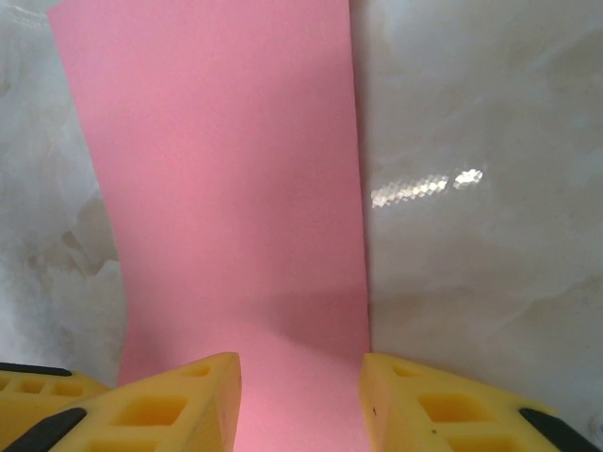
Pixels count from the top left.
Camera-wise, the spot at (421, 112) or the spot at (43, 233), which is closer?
the spot at (421, 112)
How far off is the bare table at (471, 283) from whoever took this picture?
7.7 centimeters
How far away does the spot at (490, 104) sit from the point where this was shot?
7.0 centimeters
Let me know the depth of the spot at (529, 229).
7.0 centimeters
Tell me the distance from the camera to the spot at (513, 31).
6.6 centimeters
